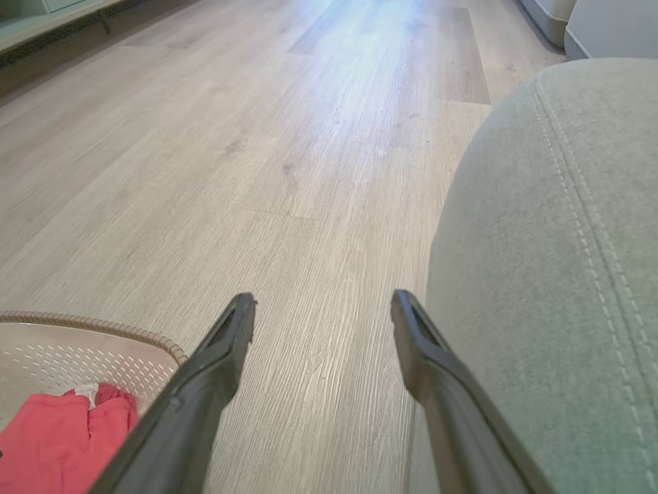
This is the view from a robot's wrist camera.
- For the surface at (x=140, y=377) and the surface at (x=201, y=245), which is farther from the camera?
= surface at (x=201, y=245)
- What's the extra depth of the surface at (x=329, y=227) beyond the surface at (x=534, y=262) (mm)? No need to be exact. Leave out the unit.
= 473
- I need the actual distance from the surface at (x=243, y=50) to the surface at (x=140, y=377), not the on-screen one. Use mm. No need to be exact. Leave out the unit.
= 1338
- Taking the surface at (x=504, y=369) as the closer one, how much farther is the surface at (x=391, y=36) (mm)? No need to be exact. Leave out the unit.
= 1263
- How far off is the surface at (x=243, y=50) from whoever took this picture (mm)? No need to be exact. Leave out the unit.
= 1325
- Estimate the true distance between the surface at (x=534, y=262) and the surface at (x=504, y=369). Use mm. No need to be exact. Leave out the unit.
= 55
